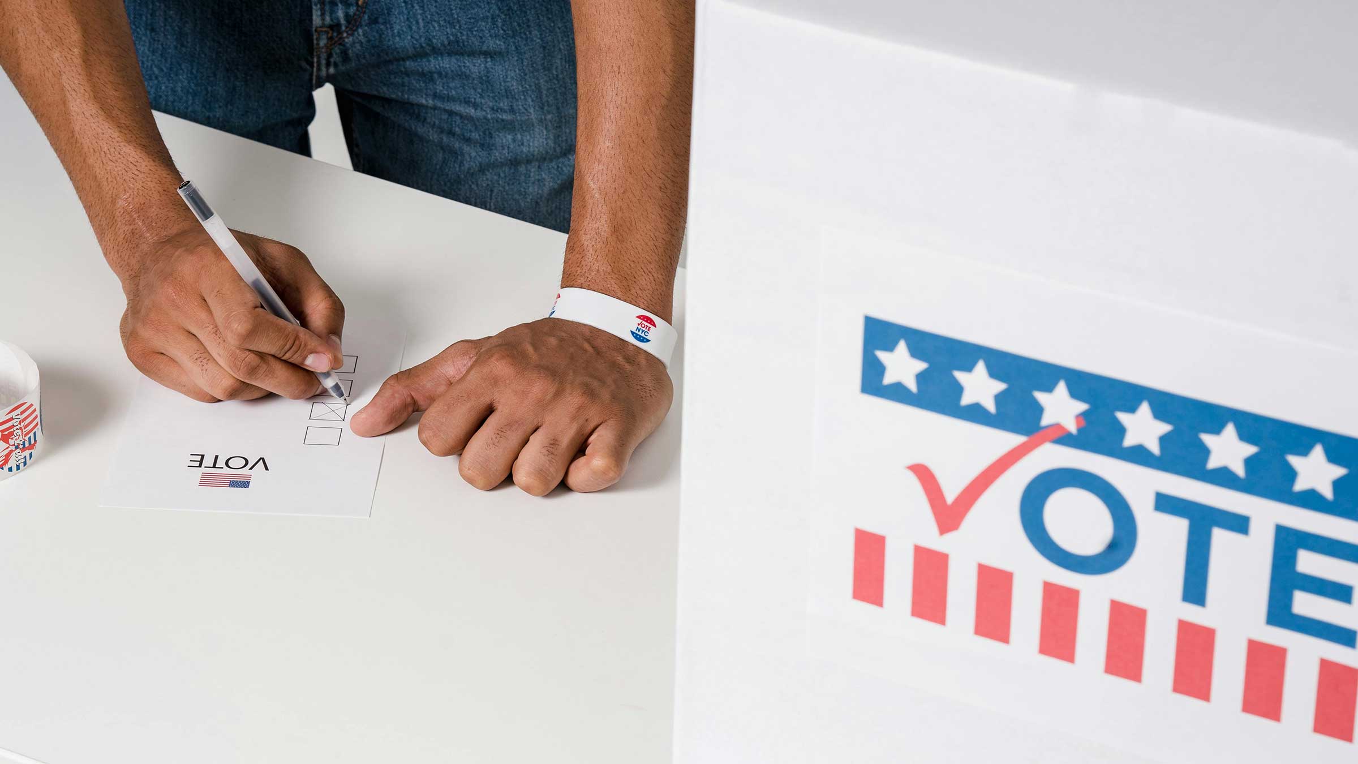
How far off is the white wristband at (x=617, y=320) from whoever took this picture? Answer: about 785 mm
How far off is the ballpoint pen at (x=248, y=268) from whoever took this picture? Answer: about 769 mm
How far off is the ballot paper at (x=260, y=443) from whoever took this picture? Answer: about 746 mm
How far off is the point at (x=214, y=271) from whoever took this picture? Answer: about 773 mm
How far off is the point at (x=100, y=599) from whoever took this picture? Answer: about 672 mm
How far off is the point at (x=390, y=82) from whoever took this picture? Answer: about 1046 mm
